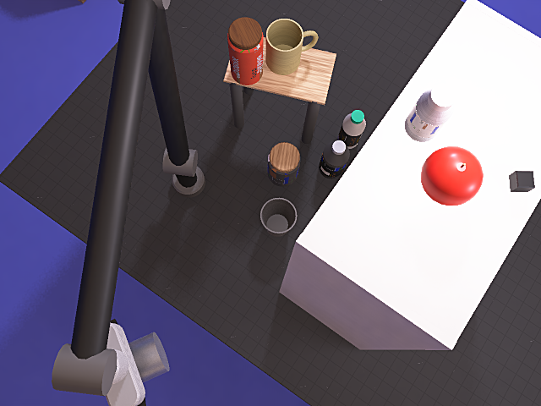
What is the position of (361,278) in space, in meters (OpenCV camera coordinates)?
(0.112, 0.093, 0.659)

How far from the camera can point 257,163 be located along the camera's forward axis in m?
1.347

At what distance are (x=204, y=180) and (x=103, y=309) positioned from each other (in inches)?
24.86

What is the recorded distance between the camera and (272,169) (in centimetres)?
123.7

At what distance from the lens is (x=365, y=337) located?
1.011 metres

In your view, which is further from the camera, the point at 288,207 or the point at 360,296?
the point at 288,207

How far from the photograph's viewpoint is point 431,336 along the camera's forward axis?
0.644 m

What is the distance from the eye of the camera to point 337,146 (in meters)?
1.209

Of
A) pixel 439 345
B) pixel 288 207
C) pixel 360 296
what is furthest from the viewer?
pixel 288 207

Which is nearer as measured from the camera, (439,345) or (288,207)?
(439,345)

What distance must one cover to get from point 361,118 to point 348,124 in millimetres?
38

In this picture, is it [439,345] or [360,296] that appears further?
[360,296]

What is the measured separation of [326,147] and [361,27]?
1.383 feet

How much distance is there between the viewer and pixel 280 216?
1308 millimetres

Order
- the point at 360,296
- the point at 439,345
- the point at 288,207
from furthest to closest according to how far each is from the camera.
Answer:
the point at 288,207 > the point at 360,296 > the point at 439,345

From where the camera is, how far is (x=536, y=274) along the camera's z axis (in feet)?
4.218

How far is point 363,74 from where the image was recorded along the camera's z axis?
55.83 inches

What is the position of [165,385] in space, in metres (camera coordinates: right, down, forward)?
(-0.379, 0.657, 1.945)

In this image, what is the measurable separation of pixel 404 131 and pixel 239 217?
662 millimetres

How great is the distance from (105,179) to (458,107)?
0.482 m

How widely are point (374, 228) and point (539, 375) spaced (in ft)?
2.690

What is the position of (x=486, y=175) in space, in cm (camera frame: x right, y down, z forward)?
(28.3, -3.6, 69.8)

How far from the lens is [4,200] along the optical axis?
2.114 m
